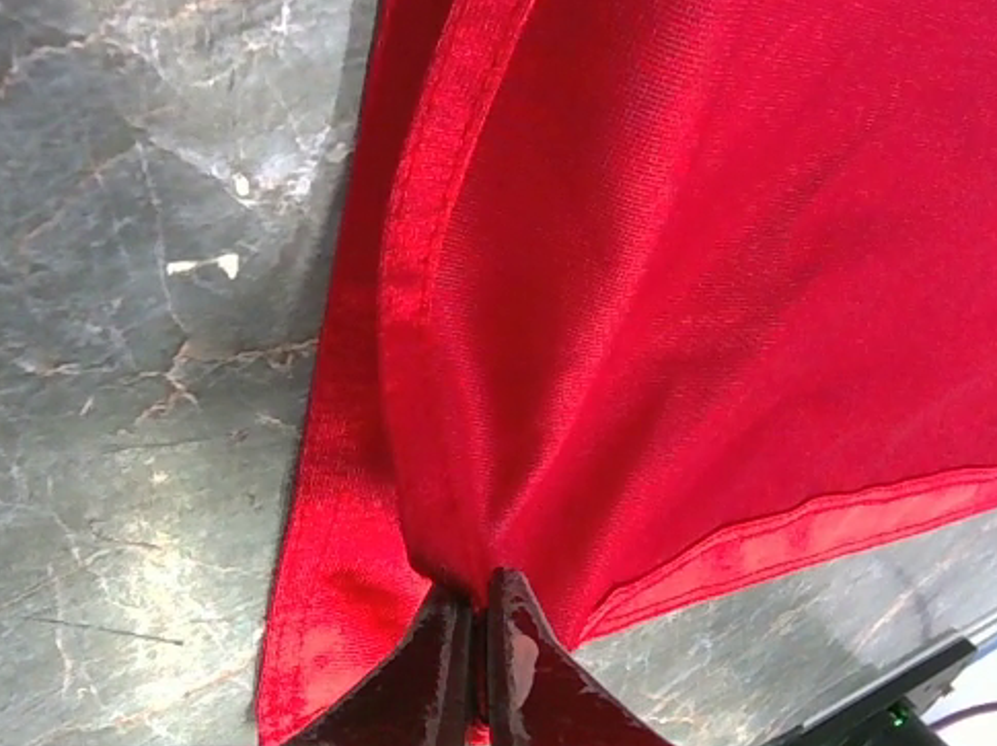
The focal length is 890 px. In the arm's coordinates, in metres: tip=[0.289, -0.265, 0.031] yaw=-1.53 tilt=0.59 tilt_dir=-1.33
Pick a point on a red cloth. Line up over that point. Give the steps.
Red cloth: pixel (825, 253)
Where the gripper would land: (423, 514)
Error right in the image: about 0.090 m
Error up in the image: about 0.026 m
Image right, in the arm's axes = (cos(yaw), sin(yaw)) = (cos(-1.53), sin(-1.53)) = (0.041, -0.999)
Image up, in the arm's axes = (-sin(yaw), cos(yaw)) = (0.999, 0.041)
Move = error right * image right + error up * image up = 0.090 * (0.041, -0.999) + 0.026 * (0.999, 0.041) = (0.030, -0.089) m
New position = tip + move = (0.289, -0.265) + (0.030, -0.089) = (0.319, -0.354) m
Length of the move = sqrt(0.030^2 + (-0.089)^2) = 0.094 m
Already lined up (within 0.02 m)? 0.094 >= 0.02, so no
